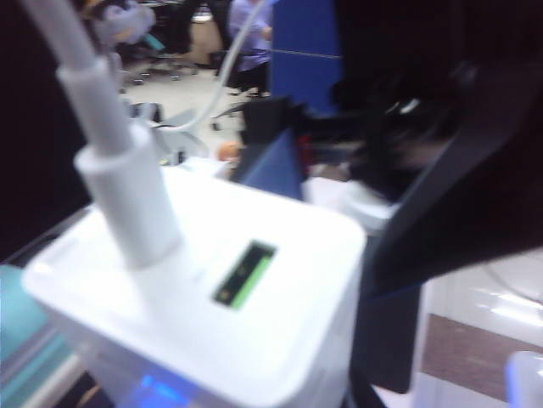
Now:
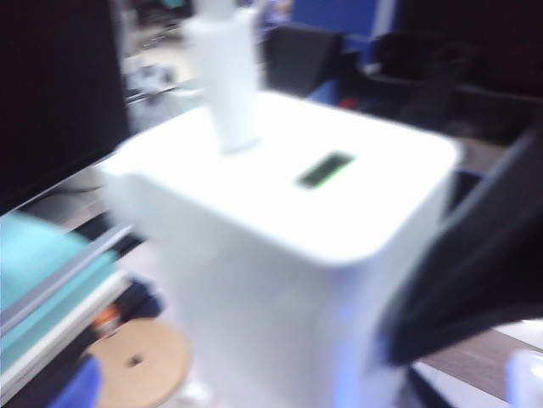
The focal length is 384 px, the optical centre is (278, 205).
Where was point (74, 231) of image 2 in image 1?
hidden
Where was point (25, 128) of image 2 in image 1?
out of view
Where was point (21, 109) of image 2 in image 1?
out of view
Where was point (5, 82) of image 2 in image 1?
out of view
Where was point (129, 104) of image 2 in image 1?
hidden
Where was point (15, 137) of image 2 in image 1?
out of view
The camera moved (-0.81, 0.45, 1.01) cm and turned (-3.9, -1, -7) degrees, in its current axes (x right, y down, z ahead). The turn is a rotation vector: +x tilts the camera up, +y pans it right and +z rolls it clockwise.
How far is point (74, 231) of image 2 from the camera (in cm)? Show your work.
Match in image 1: hidden, so can't triangulate
Estimated depth ≈ 52.2 cm
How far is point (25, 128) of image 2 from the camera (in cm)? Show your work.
Match in image 1: out of view, so can't triangulate
Estimated depth ≈ 36.1 cm
